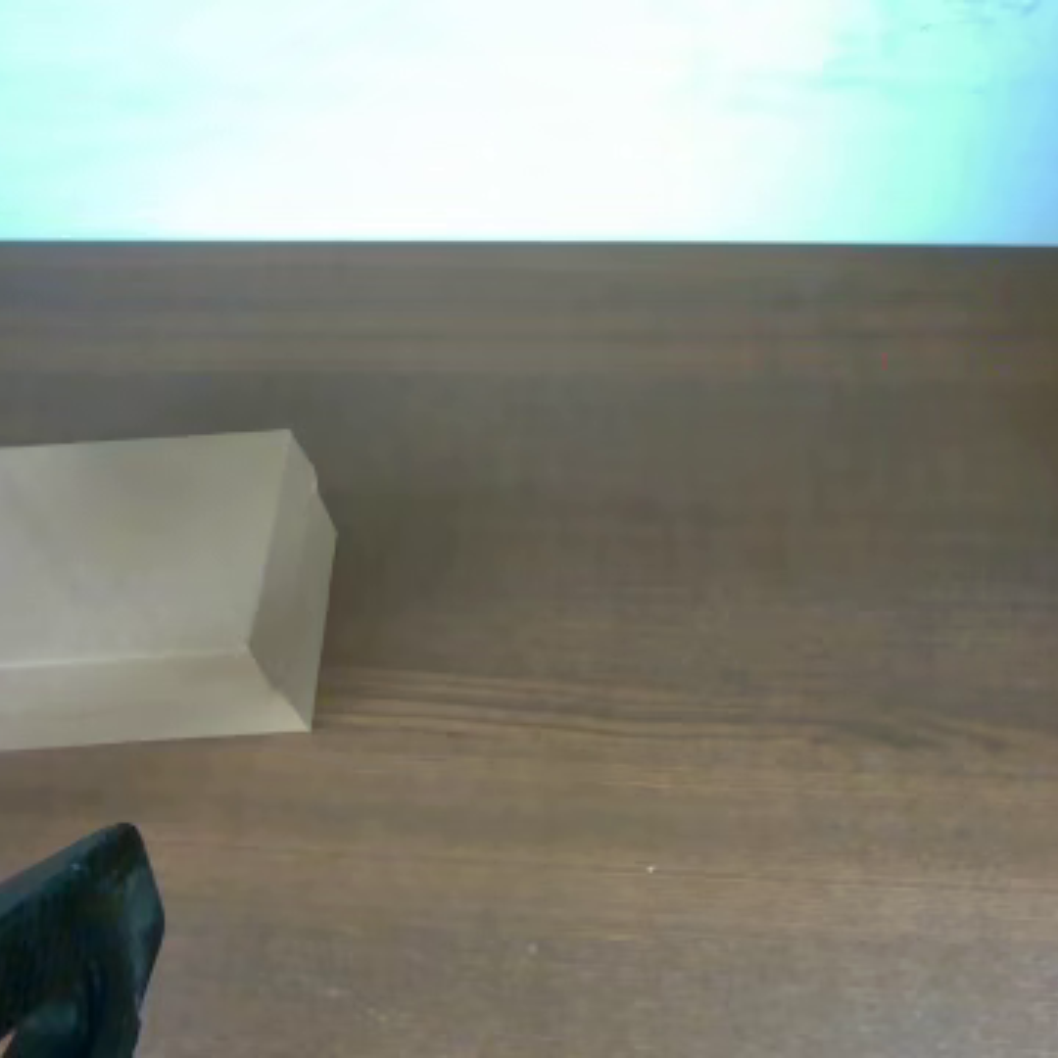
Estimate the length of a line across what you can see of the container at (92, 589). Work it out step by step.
True span: about 15.9 cm
Edge pixels: (69, 445), (88, 745)
Apparent span = sqrt((88 - 69)^2 + (745 - 445)^2) = 301 px
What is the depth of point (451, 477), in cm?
62.6
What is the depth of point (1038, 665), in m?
0.537
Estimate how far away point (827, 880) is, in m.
0.470
